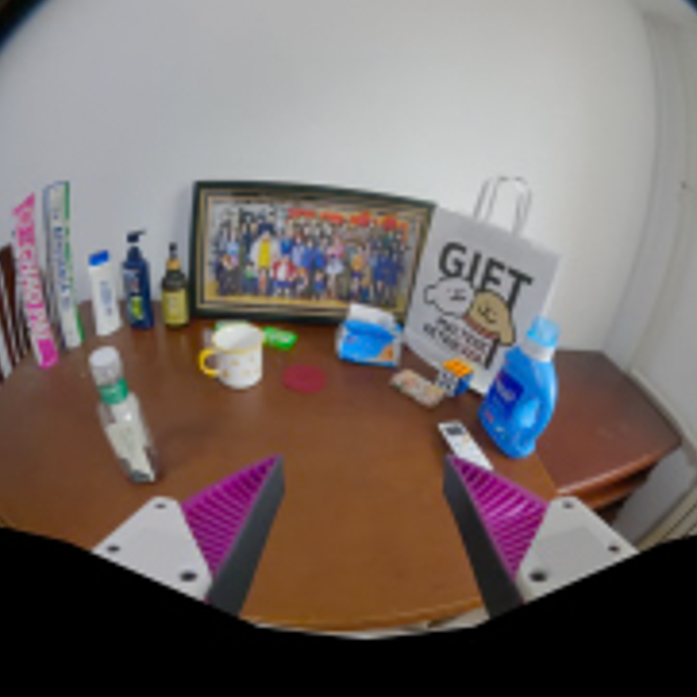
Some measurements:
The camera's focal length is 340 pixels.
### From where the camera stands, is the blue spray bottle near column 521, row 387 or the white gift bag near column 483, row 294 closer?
The blue spray bottle

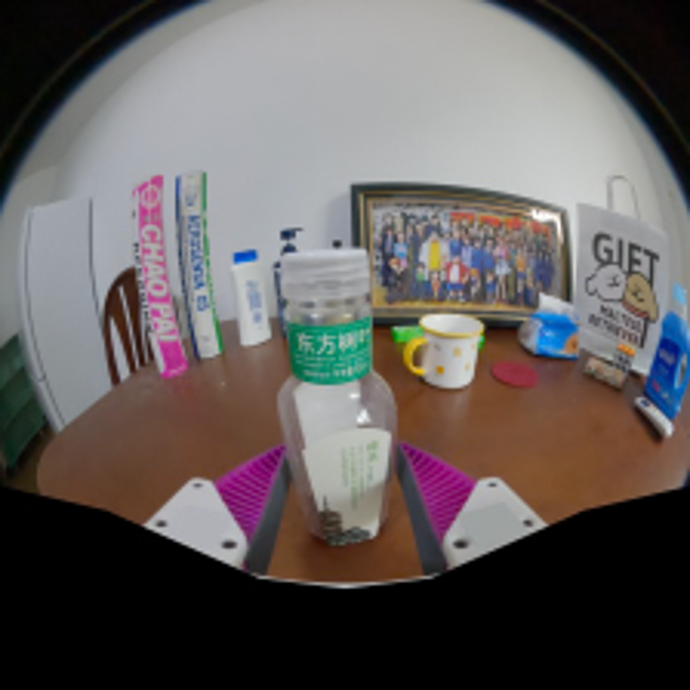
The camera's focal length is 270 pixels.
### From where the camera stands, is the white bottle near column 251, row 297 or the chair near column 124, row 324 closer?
The white bottle

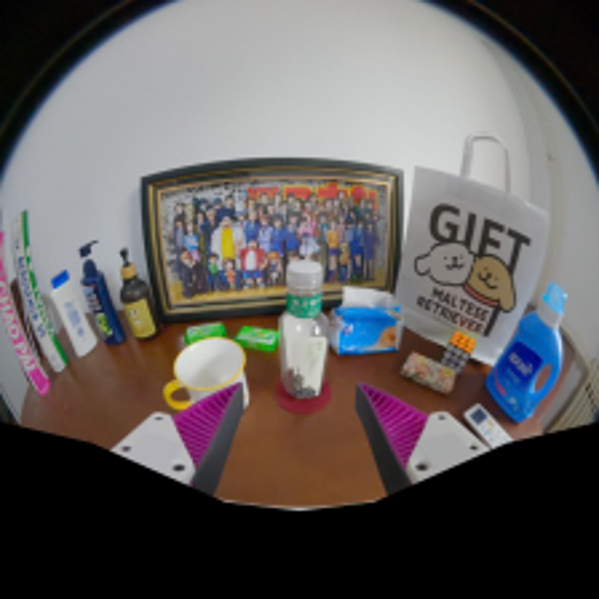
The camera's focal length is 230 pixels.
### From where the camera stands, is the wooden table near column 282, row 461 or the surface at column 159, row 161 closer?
The wooden table near column 282, row 461

